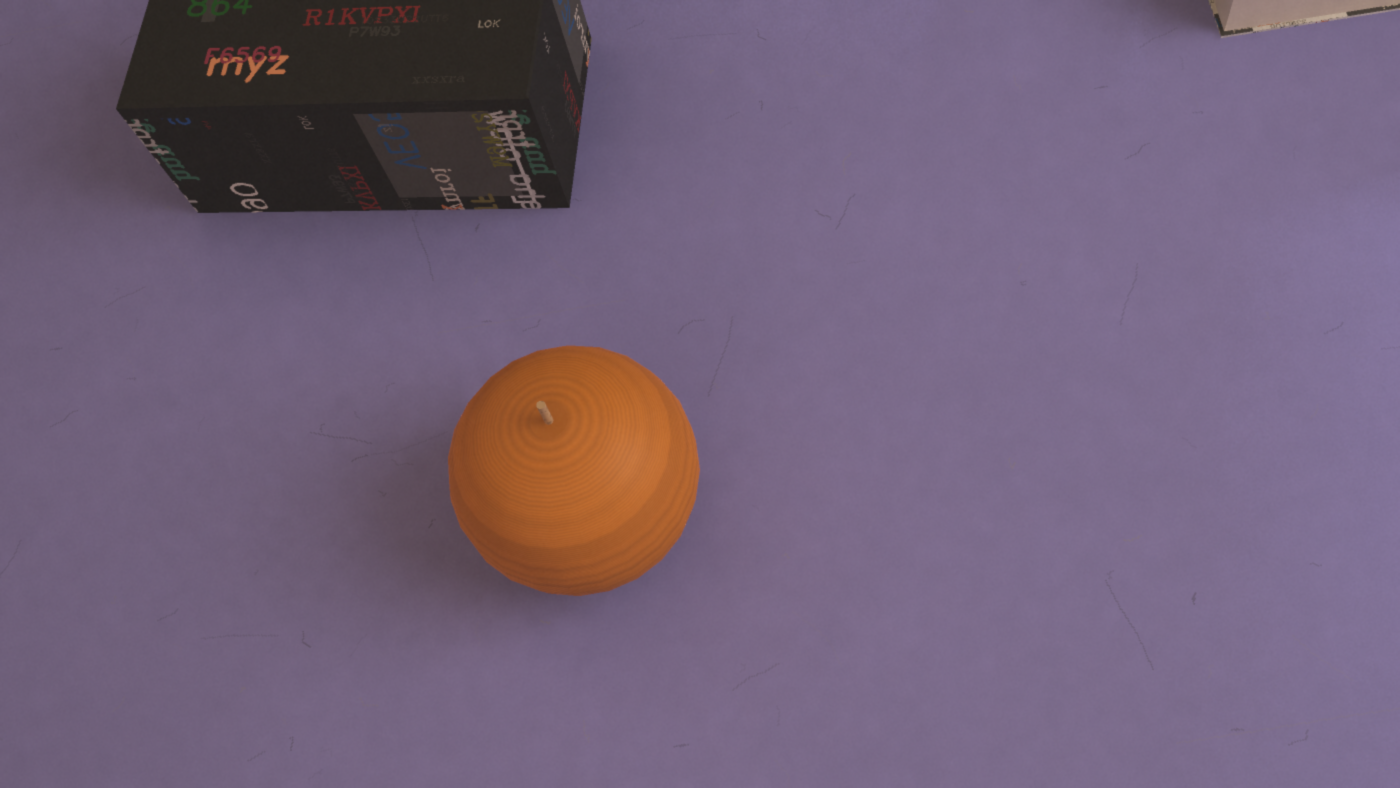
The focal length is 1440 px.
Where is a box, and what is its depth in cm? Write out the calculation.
Location: (361, 102)
Edges: (116, 106), (582, 106)
Apparent size = 582 - 116 = 466 px
Actual size: about 15.8 cm
Depth = focal length * actual size / apparent size = 1440 * 15.8 / 466 = 48.8 cm
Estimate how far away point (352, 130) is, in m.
0.49
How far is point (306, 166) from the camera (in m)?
0.51
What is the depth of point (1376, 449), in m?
0.44
